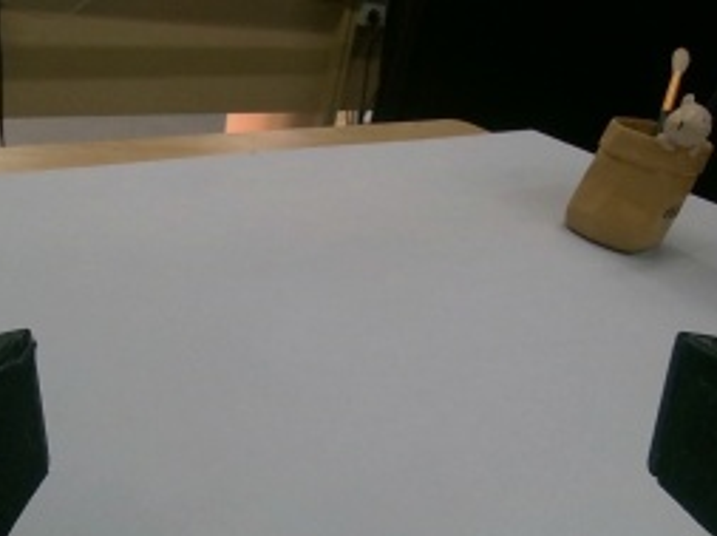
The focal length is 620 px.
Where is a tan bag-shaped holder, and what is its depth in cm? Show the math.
Position in the image: (639, 177)
Edge pixels: (592, 162), (681, 207)
Size in pixels = √((681 - 592)² + (207 - 162)²) = 100 px
True size ≈ 6.7 cm
Distance from the camera = focal length · true size / size in pixels = 620 · 6.7 / 100 = 41.5 cm
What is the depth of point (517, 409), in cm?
26.6
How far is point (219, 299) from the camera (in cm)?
30.0
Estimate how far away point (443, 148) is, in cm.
58.4
